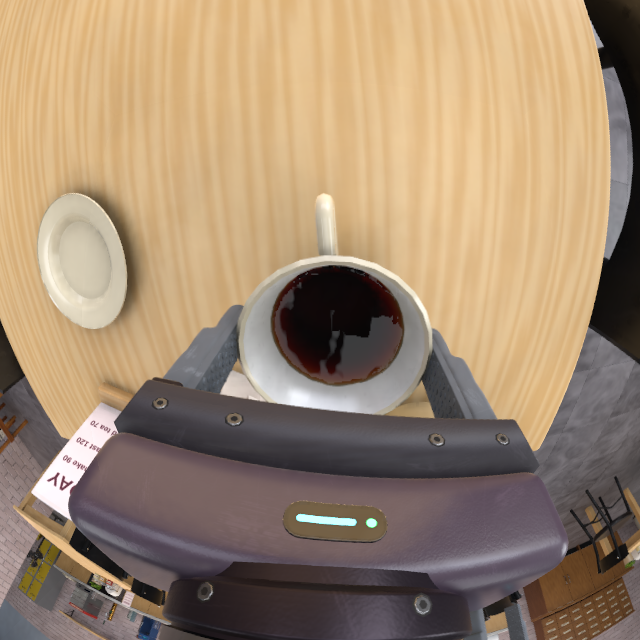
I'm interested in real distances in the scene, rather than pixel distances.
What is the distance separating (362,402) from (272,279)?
0.281 feet

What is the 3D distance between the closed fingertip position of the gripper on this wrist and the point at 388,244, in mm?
96

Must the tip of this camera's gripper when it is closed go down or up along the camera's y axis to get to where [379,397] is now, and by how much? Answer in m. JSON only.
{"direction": "down", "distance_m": 0.035}

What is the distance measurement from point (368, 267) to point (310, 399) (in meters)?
0.085

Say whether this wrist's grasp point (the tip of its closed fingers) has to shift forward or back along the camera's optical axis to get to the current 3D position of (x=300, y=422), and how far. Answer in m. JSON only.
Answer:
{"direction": "back", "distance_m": 0.093}

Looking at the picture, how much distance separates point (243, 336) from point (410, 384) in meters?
0.085

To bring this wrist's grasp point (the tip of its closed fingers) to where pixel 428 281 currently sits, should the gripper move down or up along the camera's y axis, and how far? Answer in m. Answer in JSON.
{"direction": "up", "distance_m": 0.038}

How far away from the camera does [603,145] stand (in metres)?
0.156

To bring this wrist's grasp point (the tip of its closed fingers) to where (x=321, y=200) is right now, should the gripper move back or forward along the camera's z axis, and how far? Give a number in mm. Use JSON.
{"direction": "back", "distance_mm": 40}

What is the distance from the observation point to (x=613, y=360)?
106.6 centimetres

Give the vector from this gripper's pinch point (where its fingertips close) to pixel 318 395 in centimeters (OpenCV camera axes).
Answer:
(-0.9, 3.7, 0.7)

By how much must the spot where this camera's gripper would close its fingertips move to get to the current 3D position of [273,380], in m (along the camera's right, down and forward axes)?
(-0.033, 0.026, -0.002)

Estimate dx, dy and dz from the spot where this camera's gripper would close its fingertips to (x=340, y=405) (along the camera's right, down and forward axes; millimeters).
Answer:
(4, 41, 3)

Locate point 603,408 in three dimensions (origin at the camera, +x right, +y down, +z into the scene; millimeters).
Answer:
(1722, 538, 1210)

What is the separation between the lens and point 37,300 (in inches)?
10.43

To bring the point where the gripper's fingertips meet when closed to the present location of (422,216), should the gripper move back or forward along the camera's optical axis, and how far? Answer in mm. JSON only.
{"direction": "forward", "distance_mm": 45}

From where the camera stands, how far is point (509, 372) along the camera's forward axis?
0.263 m

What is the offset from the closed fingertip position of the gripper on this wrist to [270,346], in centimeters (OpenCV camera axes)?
(-3.5, 0.8, 0.3)

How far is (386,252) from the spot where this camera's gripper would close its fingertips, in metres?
0.094

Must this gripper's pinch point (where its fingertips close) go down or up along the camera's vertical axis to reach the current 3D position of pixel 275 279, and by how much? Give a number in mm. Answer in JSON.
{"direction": "up", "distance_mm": 24}
